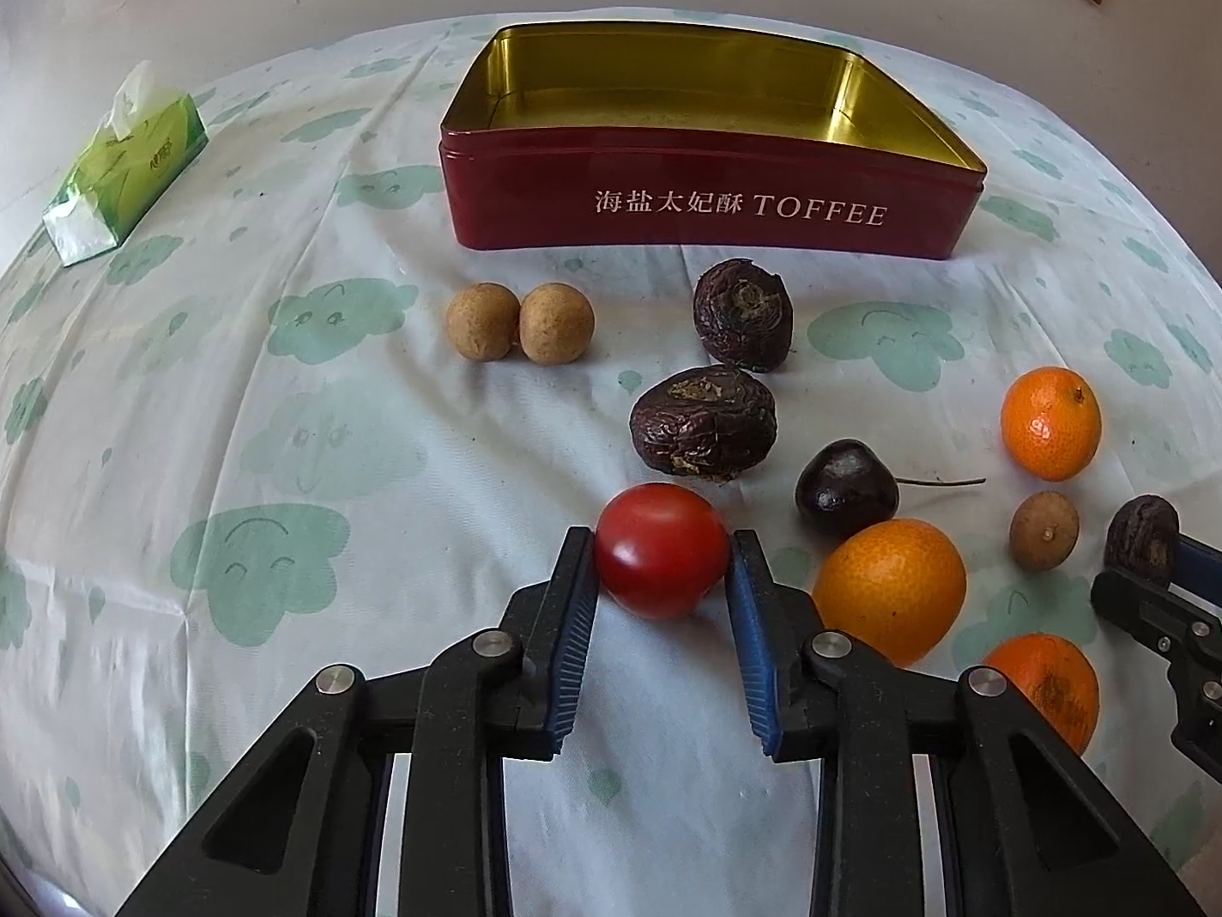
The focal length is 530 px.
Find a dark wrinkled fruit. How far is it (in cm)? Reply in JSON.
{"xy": [706, 423], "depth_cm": 12.8}
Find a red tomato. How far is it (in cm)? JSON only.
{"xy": [658, 539], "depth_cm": 10.7}
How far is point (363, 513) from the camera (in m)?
0.13
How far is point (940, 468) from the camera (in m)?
0.16
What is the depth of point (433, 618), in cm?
11.6
